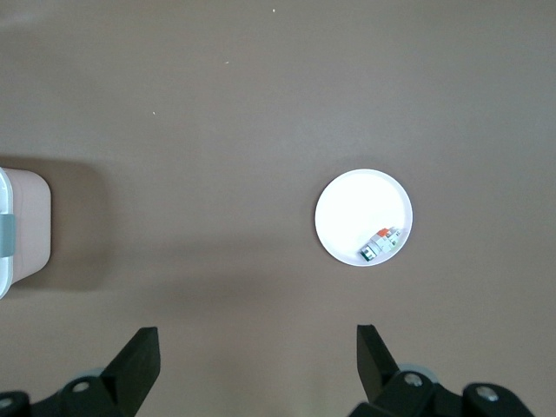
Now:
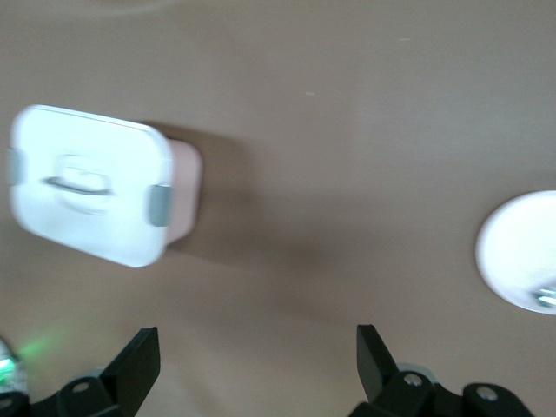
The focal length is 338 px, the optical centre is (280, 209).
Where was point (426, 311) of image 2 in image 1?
[287, 289]
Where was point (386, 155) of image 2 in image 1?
[229, 159]
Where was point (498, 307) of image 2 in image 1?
[339, 271]
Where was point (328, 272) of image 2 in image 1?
[197, 274]
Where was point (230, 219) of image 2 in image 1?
[91, 242]
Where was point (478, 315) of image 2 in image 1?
[327, 282]
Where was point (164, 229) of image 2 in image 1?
[9, 260]
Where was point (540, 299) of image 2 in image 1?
[366, 255]
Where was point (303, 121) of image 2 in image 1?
[150, 138]
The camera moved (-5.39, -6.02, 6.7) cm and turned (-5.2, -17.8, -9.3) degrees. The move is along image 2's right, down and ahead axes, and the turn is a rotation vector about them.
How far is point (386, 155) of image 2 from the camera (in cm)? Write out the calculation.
Match in image 1: (229, 159)
Lens distortion: small
Corrected for the turn = (229, 159) rotated by (5.2, 17.8, 9.3) degrees = (346, 128)
Disparity in x = 346 - 386 = -40 px
Pixels from centre = 346 - 280 = 66 px
Depth = (focal length · move right - pixels from centre · move ahead) / disparity = (338 · (-5.39) - 66 · 6.7) / (-40) = (-1821.82 - 442.2) / (-40) = -2264.02 / (-40) = 56.6 cm
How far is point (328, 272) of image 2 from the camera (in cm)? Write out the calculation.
Match in image 1: (197, 274)
Lens distortion: small
Corrected for the turn = (197, 274) rotated by (5.2, 17.8, 9.3) degrees = (297, 236)
Disparity in y = 236 - 272 = -36 px
Pixels from centre = 236 - 209 = 27 px
Depth = (focal length · move down - pixels from centre · move ahead) / disparity = (338 · (-6.02) - 27 · 6.7) / (-36) = (-2034.76 - 180.9) / (-36) = -2215.66 / (-36) = 61.5 cm
